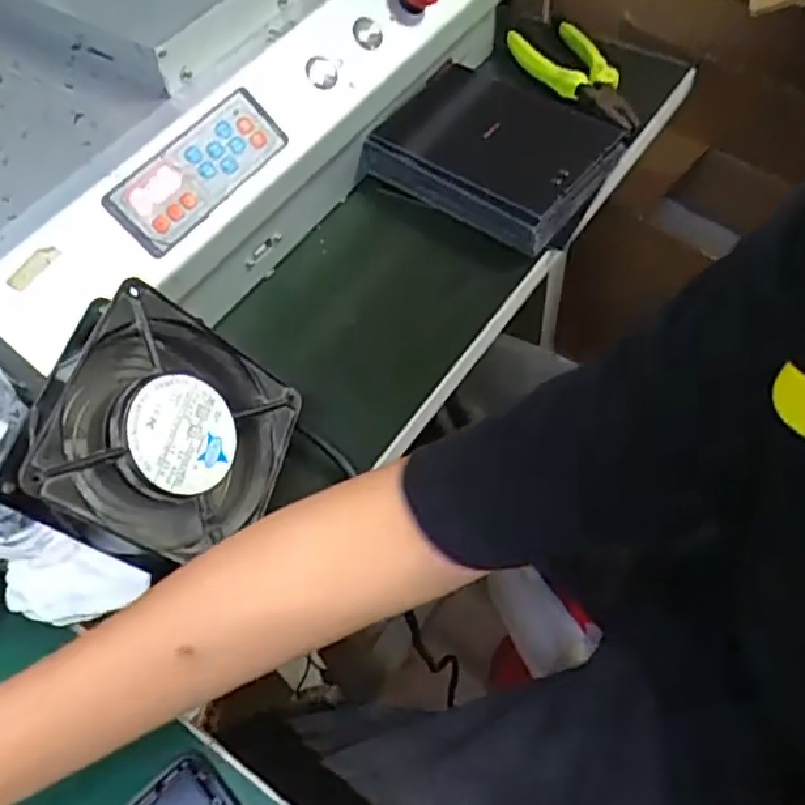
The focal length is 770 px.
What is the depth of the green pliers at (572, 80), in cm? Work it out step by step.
Opposite edges: (507, 31), (639, 124)
Real size across the view ≈ 12.2 cm
Size in the image = sqrt((639 - 507)^2 + (124 - 31)^2) = 161 px
Distance from the camera = focal length * real size / size in the image = 770 * 12.2 / 161 = 58.3 cm
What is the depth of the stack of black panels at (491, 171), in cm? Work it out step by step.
Opposite edges: (401, 106), (590, 199)
Real size across the view ≈ 15.0 cm
Size in the image = sqrt((590 - 401)^2 + (199 - 106)^2) = 211 px
Distance from the camera = focal length * real size / size in the image = 770 * 15.0 / 211 = 54.7 cm
